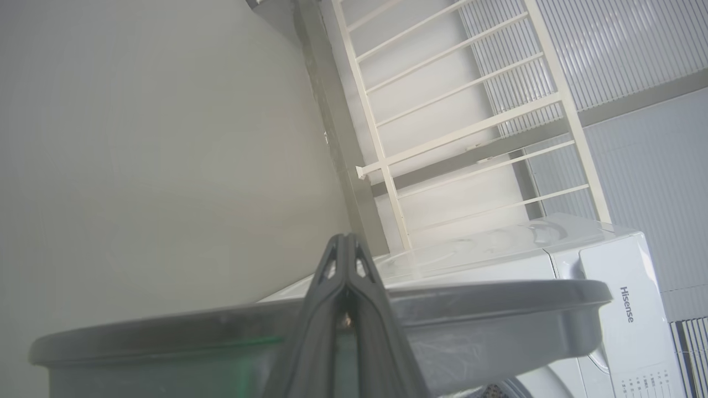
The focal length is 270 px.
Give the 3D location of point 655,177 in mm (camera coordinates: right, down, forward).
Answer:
(1051, -54, 885)

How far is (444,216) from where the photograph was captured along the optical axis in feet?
3.642

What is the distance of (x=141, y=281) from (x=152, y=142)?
29.9cm

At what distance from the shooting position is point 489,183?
104.6 centimetres

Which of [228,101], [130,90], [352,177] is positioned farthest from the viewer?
[352,177]

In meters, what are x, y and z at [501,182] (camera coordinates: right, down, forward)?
(0.570, -0.040, 1.031)

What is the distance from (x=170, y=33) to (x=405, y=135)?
84.7 cm

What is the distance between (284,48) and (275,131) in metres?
0.468

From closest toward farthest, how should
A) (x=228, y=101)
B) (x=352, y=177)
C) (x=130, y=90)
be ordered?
(x=130, y=90) < (x=228, y=101) < (x=352, y=177)

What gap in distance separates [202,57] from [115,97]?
30.1 cm

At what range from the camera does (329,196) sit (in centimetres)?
108.6

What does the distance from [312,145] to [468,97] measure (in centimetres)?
64.3

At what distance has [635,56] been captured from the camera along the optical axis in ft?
2.869

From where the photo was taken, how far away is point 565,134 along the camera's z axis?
92.1 cm

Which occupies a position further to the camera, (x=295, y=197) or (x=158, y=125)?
(x=295, y=197)

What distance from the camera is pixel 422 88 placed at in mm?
1075

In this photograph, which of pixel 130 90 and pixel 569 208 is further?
pixel 569 208

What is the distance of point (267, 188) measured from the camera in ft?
2.717

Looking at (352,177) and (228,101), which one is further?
(352,177)

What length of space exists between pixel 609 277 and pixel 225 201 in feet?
2.565

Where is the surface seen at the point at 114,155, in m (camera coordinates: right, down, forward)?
(-0.477, -0.075, 0.519)

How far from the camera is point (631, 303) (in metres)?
0.358

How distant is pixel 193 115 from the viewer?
2.273ft
